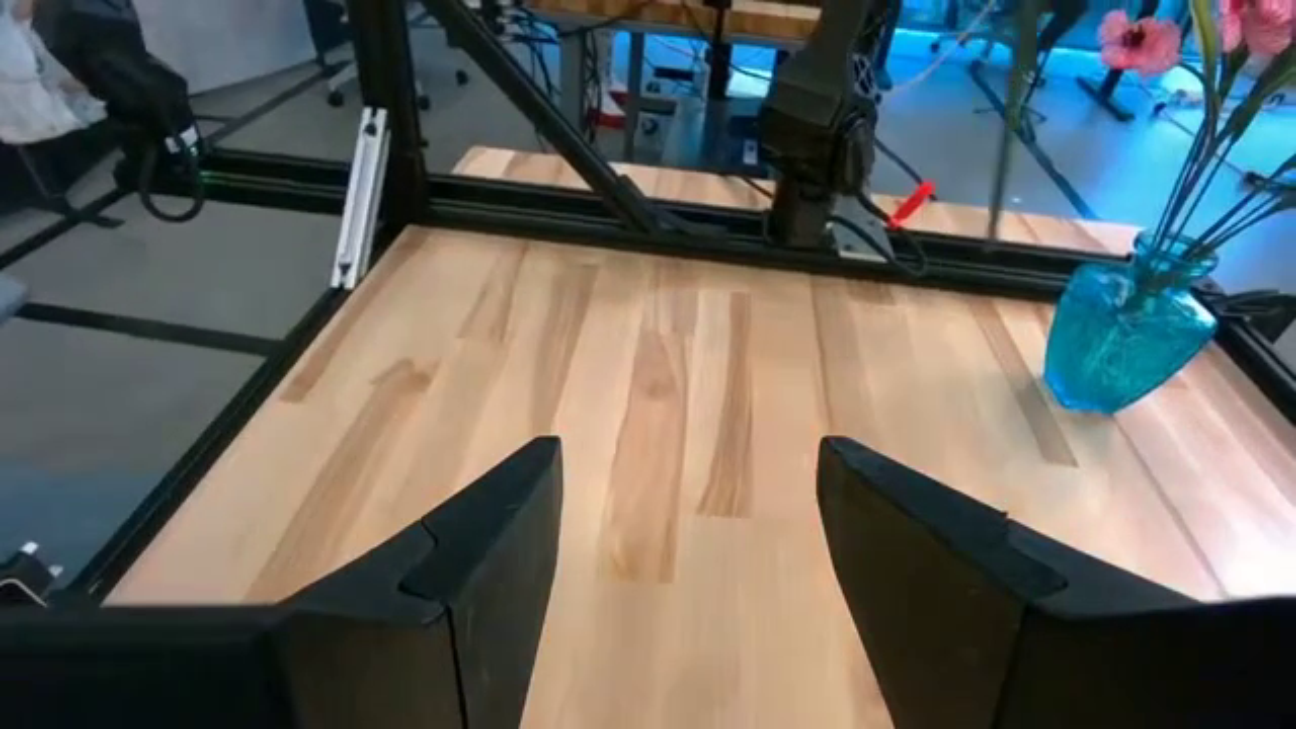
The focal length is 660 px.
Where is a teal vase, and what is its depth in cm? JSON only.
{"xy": [1130, 327], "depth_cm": 42.7}
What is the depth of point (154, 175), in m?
0.61
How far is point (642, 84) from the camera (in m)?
2.85
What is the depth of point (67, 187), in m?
2.27
